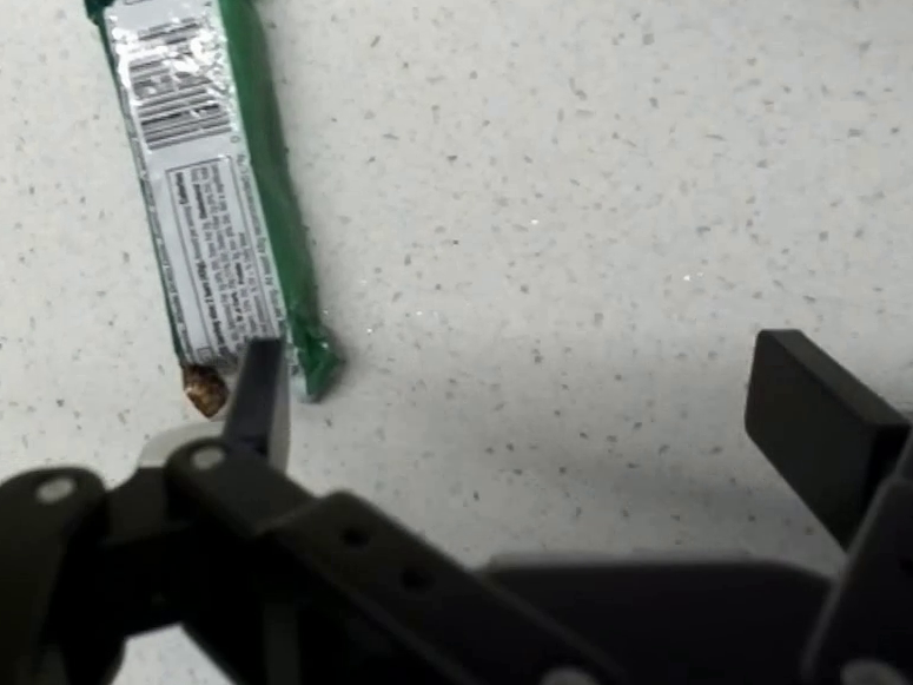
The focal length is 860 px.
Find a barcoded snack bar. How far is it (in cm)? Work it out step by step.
Pixel: (174, 17)
Opposite edges: (142, 188), (285, 161)
Size in pixels = sqrt((285 - 142)^2 + (188 - 161)^2) = 146 px
Actual size: about 4.0 cm
Distance = focal length * actual size / size in pixels = 860 * 4.0 / 146 = 23.6 cm
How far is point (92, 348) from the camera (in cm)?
27.4
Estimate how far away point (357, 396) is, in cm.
26.0
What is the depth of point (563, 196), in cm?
24.0
